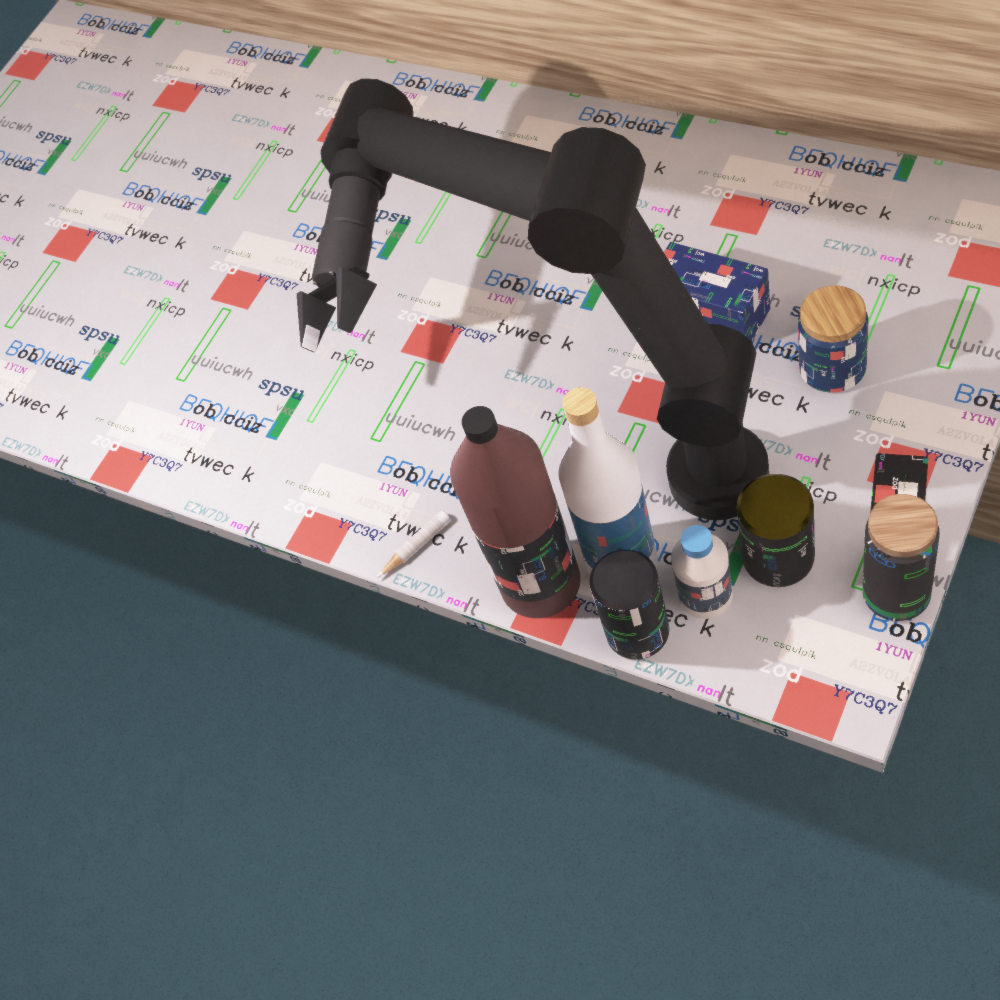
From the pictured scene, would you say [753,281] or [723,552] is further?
[753,281]

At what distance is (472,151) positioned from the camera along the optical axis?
50.13 inches

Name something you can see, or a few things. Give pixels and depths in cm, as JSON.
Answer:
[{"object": "jar", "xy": [900, 557], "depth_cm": 125.8}]

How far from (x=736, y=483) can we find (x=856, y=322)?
20.8 cm

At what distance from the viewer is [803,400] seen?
152.1 centimetres

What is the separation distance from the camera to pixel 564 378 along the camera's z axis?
5.259ft

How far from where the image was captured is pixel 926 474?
4.734 feet

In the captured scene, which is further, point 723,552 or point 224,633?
point 224,633

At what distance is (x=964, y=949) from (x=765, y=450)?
3.213ft

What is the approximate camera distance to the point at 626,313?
122.7cm

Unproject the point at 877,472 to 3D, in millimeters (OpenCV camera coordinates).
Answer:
(400, -29, 1456)

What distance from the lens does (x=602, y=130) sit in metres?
1.138

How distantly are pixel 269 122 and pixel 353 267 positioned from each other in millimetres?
609

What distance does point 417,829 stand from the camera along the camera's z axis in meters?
2.271

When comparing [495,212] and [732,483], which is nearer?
[732,483]

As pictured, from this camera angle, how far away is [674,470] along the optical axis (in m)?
1.468

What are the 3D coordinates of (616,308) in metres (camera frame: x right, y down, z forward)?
(0.105, -0.172, 1.233)

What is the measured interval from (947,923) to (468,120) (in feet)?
4.432
